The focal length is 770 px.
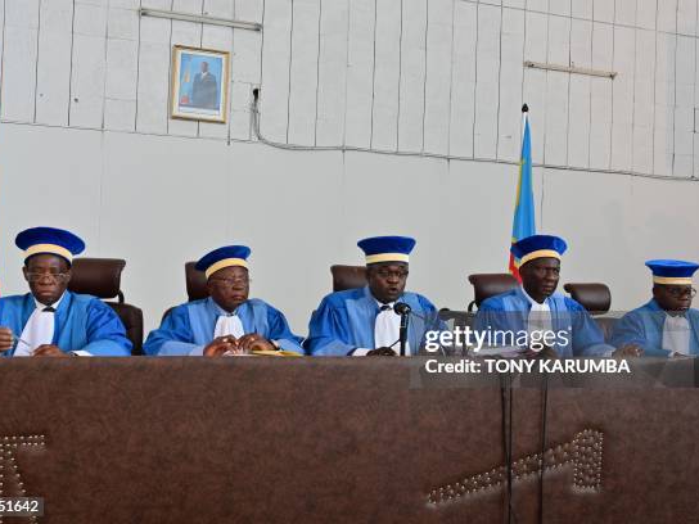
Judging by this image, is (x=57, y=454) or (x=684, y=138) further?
(x=684, y=138)

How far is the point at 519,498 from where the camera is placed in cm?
131

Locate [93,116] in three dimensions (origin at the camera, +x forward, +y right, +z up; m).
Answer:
(5.24, -1.75, 1.00)

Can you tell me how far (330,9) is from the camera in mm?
5792

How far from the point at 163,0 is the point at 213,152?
1111 millimetres

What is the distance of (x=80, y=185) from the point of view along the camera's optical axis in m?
5.23

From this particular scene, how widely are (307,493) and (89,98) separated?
4.57m

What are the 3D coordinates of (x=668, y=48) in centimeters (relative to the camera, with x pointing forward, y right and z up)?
(671, 277, 185)

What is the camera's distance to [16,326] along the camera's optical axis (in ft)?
10.1

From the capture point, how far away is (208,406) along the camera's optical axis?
48.9 inches

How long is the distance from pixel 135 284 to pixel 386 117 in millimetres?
2245

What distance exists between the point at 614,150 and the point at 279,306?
10.3ft

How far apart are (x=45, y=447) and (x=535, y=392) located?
803 millimetres

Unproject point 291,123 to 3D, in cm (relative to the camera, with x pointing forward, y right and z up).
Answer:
(569, -43, 102)

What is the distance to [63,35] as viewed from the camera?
5186mm

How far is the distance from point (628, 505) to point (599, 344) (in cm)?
28

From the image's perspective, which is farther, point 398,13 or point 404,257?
point 398,13

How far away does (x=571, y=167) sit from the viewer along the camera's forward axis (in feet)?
20.9

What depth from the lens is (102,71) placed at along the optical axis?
5255 millimetres

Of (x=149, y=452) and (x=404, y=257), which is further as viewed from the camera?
(x=404, y=257)

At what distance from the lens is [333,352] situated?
3259 mm

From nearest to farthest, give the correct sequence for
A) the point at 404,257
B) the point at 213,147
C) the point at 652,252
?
1. the point at 404,257
2. the point at 213,147
3. the point at 652,252

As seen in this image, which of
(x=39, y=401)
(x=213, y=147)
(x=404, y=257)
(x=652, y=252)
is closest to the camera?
(x=39, y=401)
